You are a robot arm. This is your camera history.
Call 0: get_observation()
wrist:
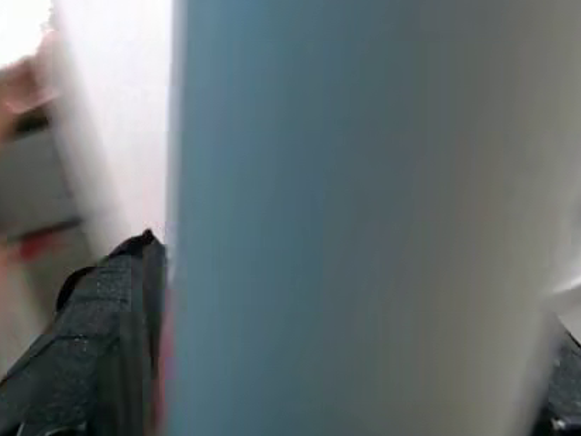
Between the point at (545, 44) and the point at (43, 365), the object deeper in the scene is the point at (43, 365).
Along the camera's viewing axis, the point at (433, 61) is 4.1 centimeters out.
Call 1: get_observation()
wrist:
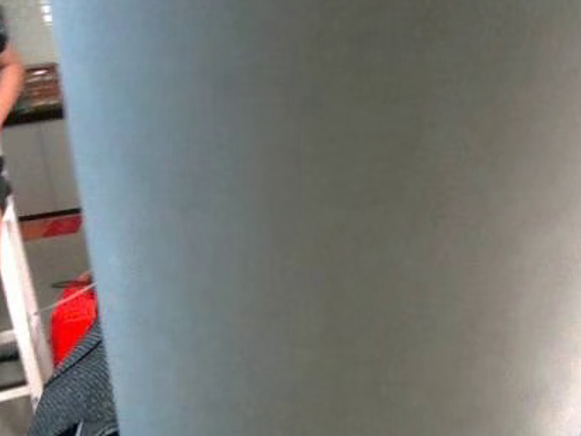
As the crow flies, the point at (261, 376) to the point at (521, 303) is 2.3 centimeters.
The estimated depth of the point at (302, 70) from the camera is 4.0 centimeters.
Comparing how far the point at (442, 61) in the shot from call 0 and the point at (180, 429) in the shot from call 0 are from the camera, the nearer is the point at (442, 61) in the shot from call 0.
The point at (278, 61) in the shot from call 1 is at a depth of 4.0 centimeters.
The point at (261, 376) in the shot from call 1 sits 5.2 centimeters from the camera.
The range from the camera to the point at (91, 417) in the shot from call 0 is 5.9 centimeters.
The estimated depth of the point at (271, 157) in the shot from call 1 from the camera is 4.3 centimeters.
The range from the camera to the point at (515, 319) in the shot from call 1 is 5.0 centimeters.
